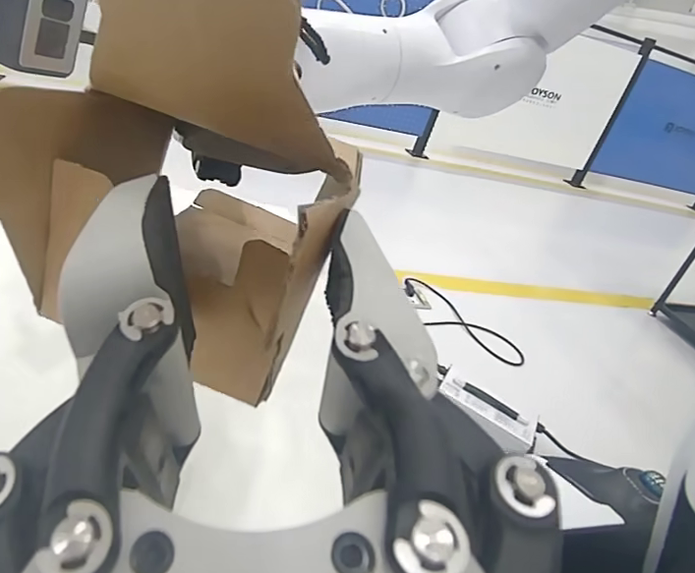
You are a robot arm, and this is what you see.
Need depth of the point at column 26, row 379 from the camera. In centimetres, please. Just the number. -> 29.1
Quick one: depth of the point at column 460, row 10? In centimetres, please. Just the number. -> 43.2
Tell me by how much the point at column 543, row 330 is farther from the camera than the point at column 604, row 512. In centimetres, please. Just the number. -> 116.9
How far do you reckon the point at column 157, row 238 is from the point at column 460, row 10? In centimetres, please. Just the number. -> 43.9
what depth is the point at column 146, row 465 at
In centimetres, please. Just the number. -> 8.0
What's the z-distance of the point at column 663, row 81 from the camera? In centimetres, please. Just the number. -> 354.5
